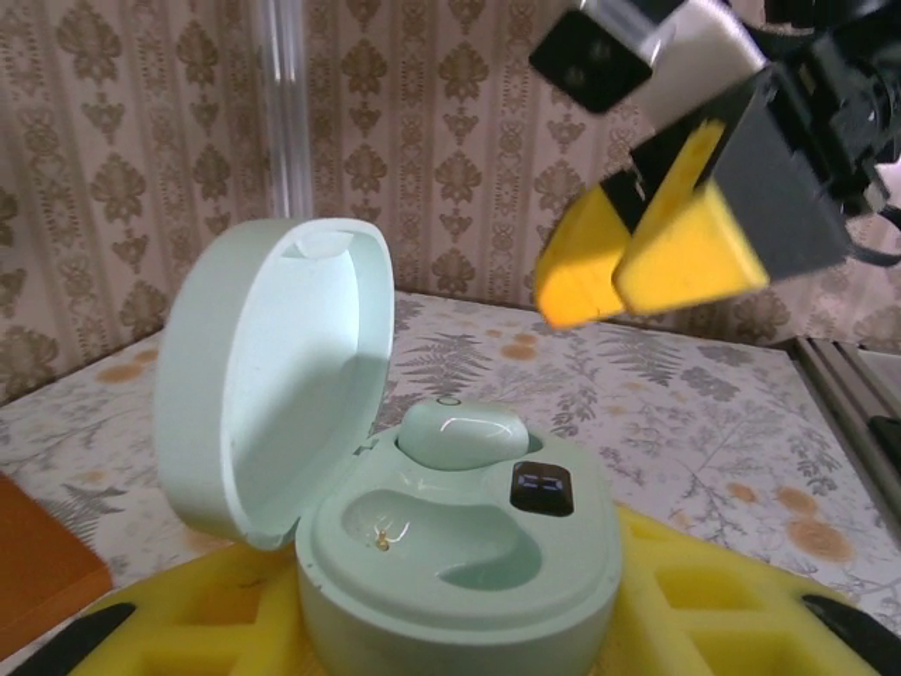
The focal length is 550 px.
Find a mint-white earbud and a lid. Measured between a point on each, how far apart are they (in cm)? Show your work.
Mint-white earbud: pixel (448, 433), depth: about 8.3 cm
Lid: pixel (279, 334), depth: about 7.2 cm
Gap in the image plane: about 2.7 cm
Depth gap = 8.3 - 7.2 = 1.1 cm
Straight-line distance = sqrt(gap in the image plane^2 + depth gap^2) = sqrt(2.7^2 + 1.1^2) = 2.9 cm
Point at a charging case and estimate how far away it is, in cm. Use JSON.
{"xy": [255, 416], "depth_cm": 6.8}
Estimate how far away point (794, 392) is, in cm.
56.7
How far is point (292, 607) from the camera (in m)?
0.061
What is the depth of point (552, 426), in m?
0.489
